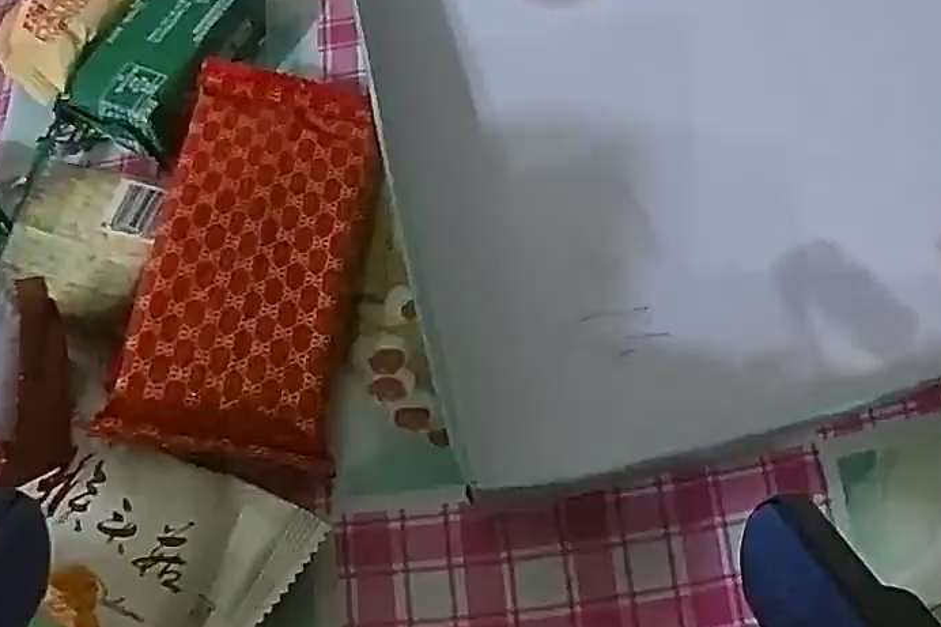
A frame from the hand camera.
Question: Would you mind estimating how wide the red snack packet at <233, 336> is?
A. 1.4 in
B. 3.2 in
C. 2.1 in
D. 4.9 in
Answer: C

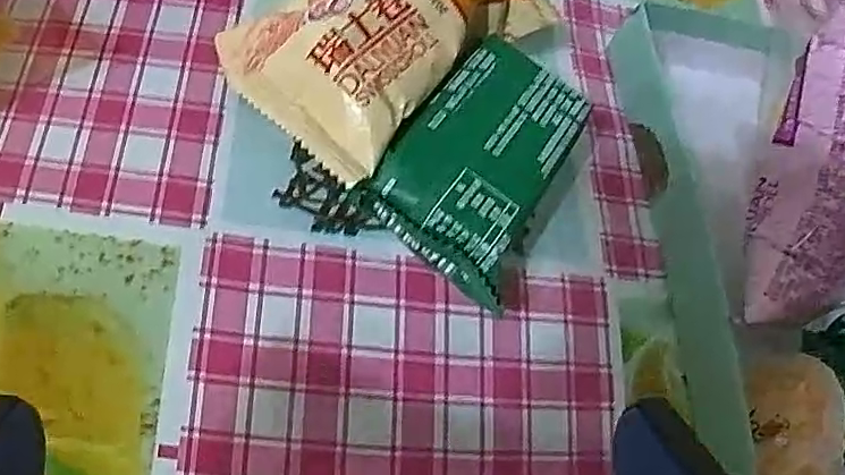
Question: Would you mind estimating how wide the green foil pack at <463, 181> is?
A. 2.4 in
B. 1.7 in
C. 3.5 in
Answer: B

